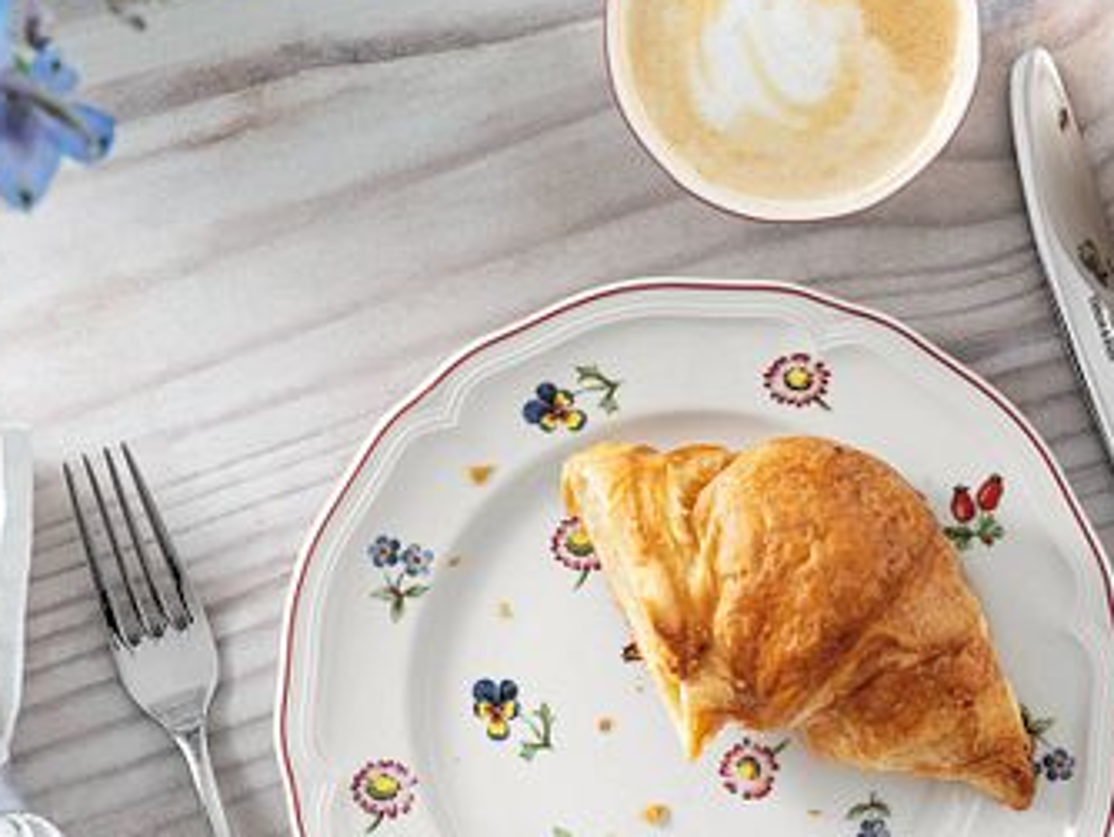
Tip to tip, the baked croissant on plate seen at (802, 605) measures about 0.127 m.
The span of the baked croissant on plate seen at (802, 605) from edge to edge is 0.081 m.
